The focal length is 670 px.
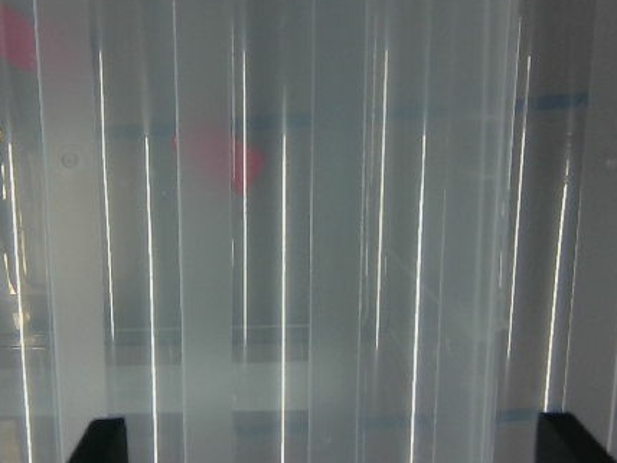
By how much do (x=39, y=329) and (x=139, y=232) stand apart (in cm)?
6.7

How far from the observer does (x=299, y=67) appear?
11.27 inches

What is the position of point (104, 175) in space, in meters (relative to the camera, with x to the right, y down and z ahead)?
(-0.091, -0.025, 0.293)

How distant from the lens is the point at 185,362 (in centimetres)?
31.7

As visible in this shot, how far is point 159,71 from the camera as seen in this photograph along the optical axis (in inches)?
11.15

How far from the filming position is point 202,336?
1.032ft

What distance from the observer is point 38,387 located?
31.7 centimetres

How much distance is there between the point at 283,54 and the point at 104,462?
0.20 metres

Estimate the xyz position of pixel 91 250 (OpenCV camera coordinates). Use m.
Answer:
(-0.099, 0.009, 0.302)

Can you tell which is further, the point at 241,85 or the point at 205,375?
the point at 205,375

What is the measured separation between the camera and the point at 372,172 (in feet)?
0.98

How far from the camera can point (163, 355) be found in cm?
31.6

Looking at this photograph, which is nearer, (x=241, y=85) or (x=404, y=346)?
(x=241, y=85)

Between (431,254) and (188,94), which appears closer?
(188,94)

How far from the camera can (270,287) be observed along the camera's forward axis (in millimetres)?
310

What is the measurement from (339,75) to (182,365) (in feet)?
0.50

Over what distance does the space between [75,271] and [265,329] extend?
9.2 cm

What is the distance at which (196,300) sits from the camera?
0.31 metres

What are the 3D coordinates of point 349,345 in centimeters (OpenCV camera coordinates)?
(1.9, 5.3, 32.0)

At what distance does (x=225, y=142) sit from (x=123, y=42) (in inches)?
2.41

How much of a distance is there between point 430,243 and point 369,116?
6.5 centimetres
